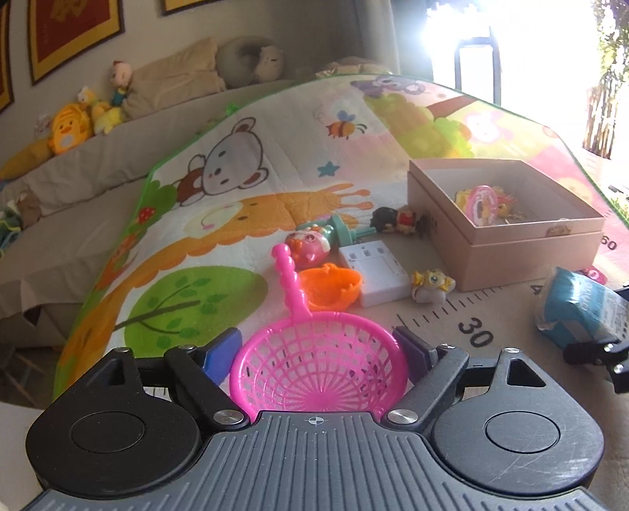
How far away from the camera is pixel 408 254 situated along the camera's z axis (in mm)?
310

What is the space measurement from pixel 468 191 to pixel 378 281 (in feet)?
0.616

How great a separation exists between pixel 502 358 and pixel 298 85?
79.0 cm

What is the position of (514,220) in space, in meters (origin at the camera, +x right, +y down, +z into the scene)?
(0.275, -0.049, 0.336)

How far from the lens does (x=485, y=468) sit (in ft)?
0.126

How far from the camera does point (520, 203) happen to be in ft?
1.244

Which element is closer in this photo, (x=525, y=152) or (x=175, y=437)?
(x=175, y=437)

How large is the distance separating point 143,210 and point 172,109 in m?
0.625

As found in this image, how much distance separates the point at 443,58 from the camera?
2.626 m

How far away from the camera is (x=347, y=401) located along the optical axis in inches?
5.08

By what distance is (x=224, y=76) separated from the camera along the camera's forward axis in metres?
1.064

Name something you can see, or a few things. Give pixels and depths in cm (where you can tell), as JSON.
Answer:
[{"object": "pink box", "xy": [511, 252], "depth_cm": 22.3}, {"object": "pink fish toy", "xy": [308, 244], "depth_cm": 28.7}, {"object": "orange cup", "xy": [334, 289], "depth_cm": 24.0}, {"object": "pink plastic scoop net", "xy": [314, 362]}, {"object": "dark-haired doll", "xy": [397, 220], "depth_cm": 33.4}, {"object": "white block", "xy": [377, 276], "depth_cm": 25.9}]

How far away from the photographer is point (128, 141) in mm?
1040

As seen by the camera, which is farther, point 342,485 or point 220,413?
point 220,413

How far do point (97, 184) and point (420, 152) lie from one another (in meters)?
1.363

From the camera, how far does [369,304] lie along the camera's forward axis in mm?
252

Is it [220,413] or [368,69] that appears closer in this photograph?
[220,413]

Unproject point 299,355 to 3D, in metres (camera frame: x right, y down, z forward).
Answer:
(-0.007, 0.049, 0.138)
